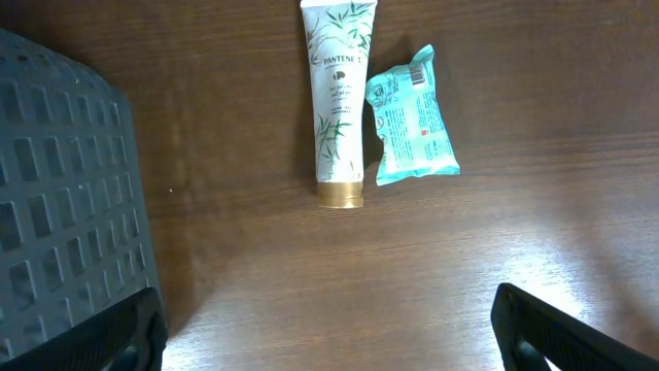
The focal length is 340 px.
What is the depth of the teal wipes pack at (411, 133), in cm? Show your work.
Actual span ≈ 11.4 cm
Edges: (402, 65), (418, 177)
Span in pixels = √((418 − 402)² + (177 − 65)²) = 113 px
Depth = focal length × actual span ÷ span in pixels = 340 × 11.4 ÷ 113 = 34.3 cm
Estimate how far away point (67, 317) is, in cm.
22.5
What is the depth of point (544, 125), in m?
0.37
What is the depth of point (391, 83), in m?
0.33
